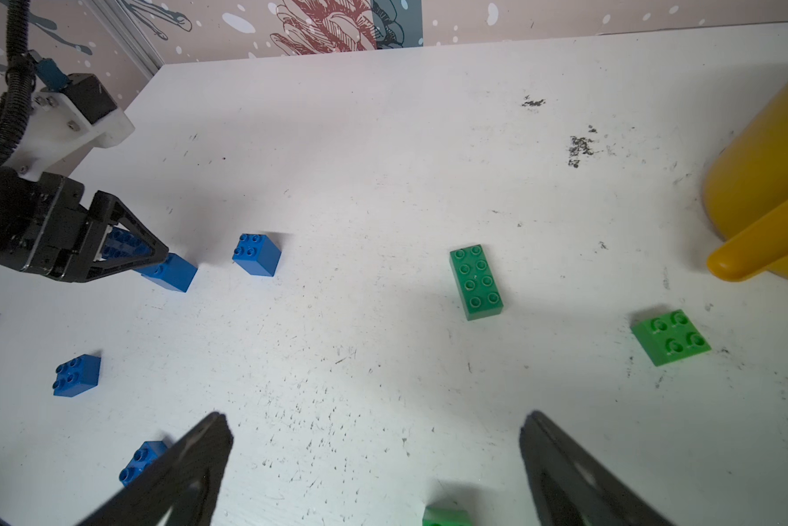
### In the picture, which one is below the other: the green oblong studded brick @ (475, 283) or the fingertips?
the fingertips

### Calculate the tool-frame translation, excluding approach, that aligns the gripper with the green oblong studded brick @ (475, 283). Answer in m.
0.092 m right, 0.058 m down

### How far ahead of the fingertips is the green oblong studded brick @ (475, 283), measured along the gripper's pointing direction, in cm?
approx. 17.9 cm

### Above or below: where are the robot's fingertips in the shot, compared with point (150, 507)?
above

